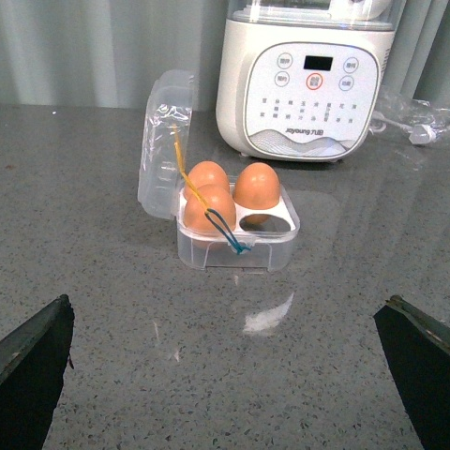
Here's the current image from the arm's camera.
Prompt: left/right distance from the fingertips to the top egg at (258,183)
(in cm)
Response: right: 5.0 cm

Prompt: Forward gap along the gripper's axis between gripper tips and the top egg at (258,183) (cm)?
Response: approximately 22.7 cm

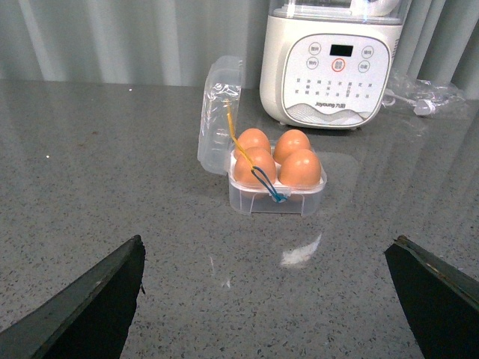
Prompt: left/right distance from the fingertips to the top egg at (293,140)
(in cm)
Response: right: 5.2 cm

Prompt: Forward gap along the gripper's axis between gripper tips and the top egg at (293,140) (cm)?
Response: approximately 23.3 cm

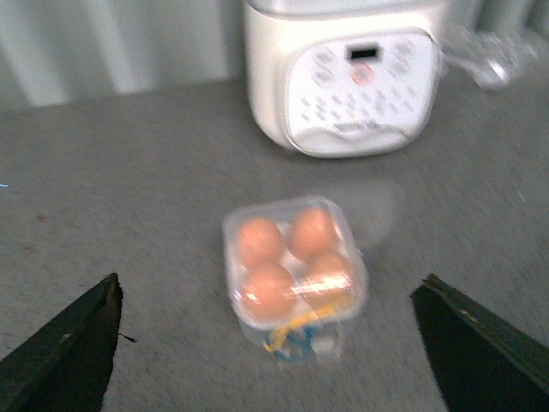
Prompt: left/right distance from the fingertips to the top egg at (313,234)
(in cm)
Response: right: 5.6 cm

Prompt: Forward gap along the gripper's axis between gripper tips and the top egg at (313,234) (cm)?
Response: approximately 18.4 cm

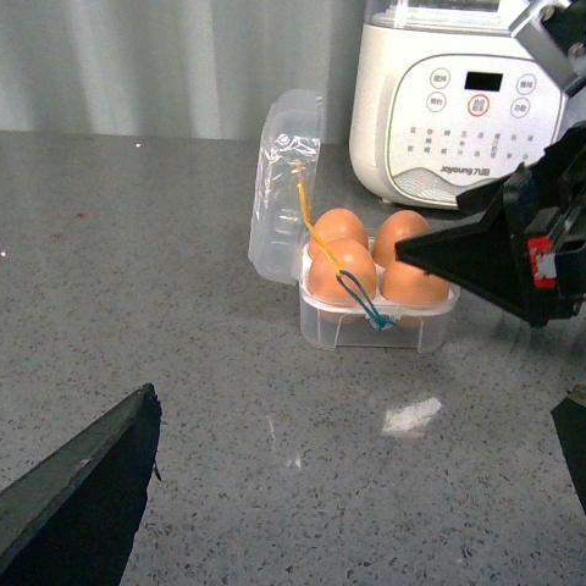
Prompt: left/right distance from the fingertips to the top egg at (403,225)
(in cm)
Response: right: 5.1 cm

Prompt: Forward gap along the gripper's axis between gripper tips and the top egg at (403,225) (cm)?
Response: approximately 23.2 cm

